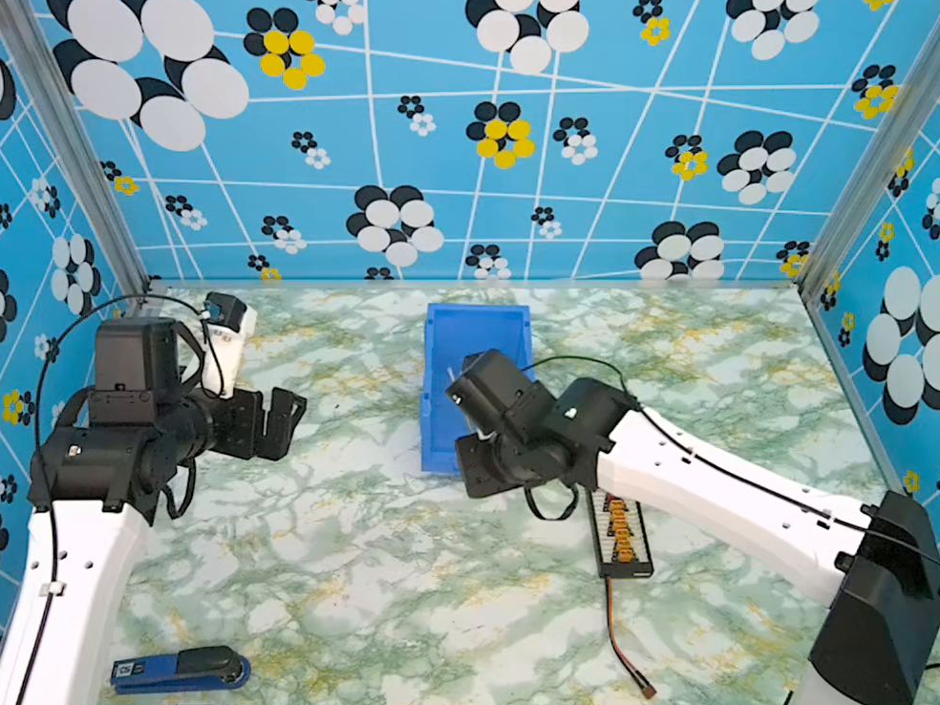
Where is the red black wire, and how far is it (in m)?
(640, 681), 0.816 m
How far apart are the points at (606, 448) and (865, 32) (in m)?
0.75
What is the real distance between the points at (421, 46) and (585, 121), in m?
0.27
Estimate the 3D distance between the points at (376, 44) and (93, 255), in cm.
56.6
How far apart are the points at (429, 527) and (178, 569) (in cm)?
33.0
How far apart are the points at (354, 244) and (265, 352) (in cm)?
24.4
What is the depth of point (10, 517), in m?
0.92
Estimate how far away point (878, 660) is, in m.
0.45
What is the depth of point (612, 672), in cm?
82.7
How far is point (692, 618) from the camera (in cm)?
86.5
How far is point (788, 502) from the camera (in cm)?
48.3
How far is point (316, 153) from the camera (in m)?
1.07
